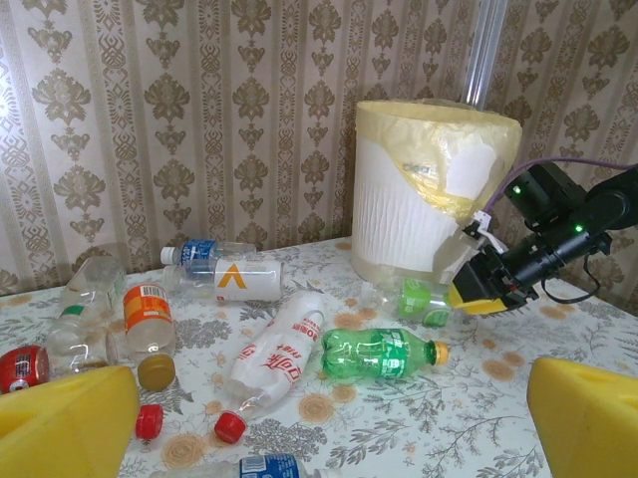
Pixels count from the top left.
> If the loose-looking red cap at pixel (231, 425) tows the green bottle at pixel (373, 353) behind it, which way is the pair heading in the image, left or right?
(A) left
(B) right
A
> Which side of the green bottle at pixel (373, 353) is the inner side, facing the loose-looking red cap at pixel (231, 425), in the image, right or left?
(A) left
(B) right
A
